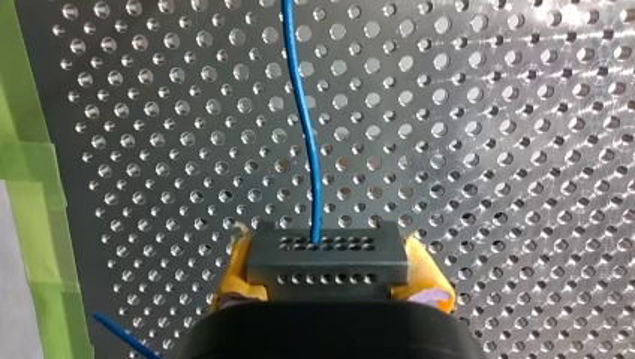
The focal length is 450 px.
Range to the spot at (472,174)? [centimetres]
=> About 28.6 cm.
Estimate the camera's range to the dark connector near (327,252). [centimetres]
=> About 12.6 cm.
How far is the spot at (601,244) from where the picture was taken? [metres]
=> About 0.295 m.
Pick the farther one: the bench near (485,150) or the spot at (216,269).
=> The spot at (216,269).
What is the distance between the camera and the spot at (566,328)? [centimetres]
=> About 31.8 cm.
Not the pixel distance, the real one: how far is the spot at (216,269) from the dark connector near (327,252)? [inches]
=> About 8.5 in.
